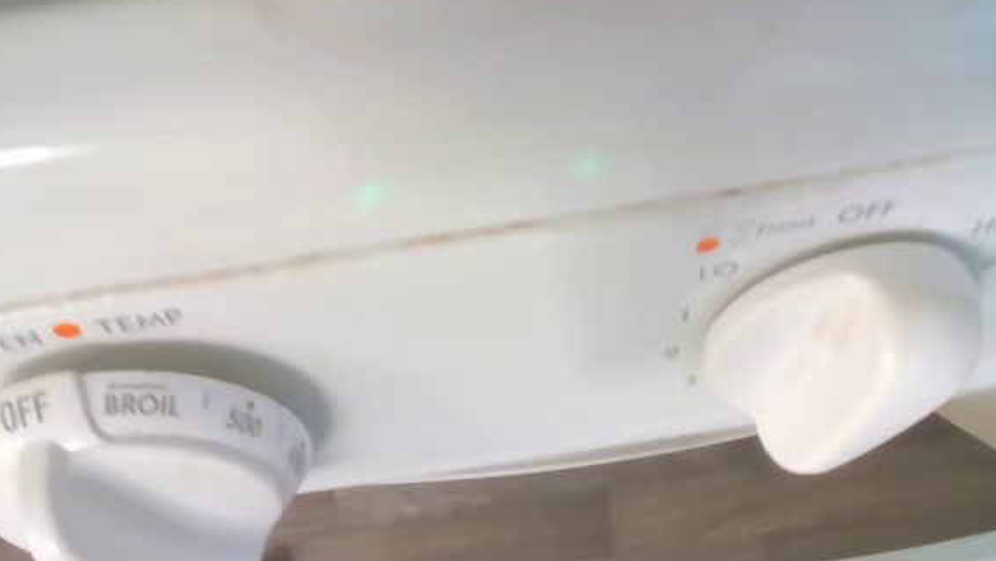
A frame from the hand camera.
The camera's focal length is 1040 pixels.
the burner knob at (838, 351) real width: 50 mm
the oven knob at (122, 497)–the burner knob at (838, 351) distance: 123 mm
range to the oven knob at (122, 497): 174 mm
